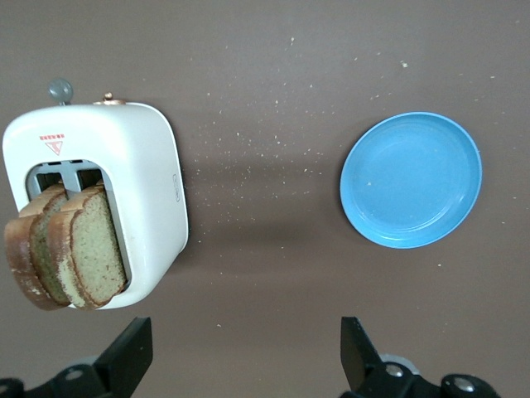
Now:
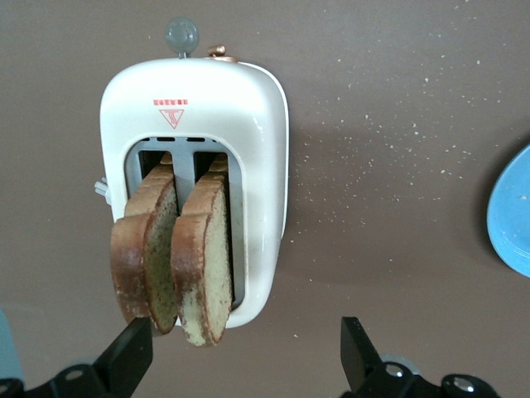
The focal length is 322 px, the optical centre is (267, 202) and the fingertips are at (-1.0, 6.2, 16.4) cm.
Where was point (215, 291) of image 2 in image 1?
[96, 267]
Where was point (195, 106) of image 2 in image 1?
[70, 138]
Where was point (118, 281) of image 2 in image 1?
[11, 261]
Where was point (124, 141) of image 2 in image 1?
[23, 167]
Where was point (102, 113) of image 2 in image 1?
[4, 149]
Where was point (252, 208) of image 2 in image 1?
[124, 206]
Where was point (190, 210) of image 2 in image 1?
[66, 208]
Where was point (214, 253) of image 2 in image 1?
[90, 239]
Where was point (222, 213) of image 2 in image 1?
[101, 212]
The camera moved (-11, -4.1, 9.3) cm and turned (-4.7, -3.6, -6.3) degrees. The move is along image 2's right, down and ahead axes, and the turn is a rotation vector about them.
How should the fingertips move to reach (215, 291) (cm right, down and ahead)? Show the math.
Match in image 1: (96, 267)
Lens distortion: small
With the camera's turn undone = (96, 267) rotated by (4.7, 3.6, 6.3) degrees = (118, 221)
Shift in x = 118 - 215 = -97 px
Pixels from centre = 118 - 267 = -149 px
Depth = (focal length * move right - pixels from centre * move ahead) / shift = (322 * (-11) - (-149) * 9.3) / (-97) = (-3542 - (-1385.7)) / (-97) = -2156.3 / (-97) = 22.2 cm
Right of the camera = (x - centre x) * depth / focal length = (215 - 267) * 22.2 / 322 = -3.6 cm
Down from the camera = (y - centre y) * depth / focal length = (291 - 202) * 22.2 / 322 = 6.1 cm
Offset = (right, down, depth) - fingertips = (-3.6, 6.1, 22.2) - (-1.0, 6.2, 16.4) = (-2.6, -0.1, 5.8) cm
Between the fingers? no
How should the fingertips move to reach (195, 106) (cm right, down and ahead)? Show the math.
Match in image 1: (70, 138)
Lens distortion: small
With the camera's turn undone = (70, 138) rotated by (4.7, 3.6, 6.3) degrees = (102, 93)
Shift in x = 102 - 195 = -93 px
Pixels from centre = 102 - 267 = -165 px
Depth = (focal length * move right - pixels from centre * move ahead) / shift = (322 * (-11) - (-165) * 9.3) / (-93) = (-3542 - (-1534.5)) / (-93) = -2007.5 / (-93) = 21.6 cm
Right of the camera = (x - centre x) * depth / focal length = (195 - 267) * 21.6 / 322 = -4.8 cm
Down from the camera = (y - centre y) * depth / focal length = (106 - 202) * 21.6 / 322 = -6.4 cm
Offset = (right, down, depth) - fingertips = (-4.8, -6.4, 21.6) - (-1.0, 6.2, 16.4) = (-3.8, -12.6, 5.2) cm
Between the fingers? no
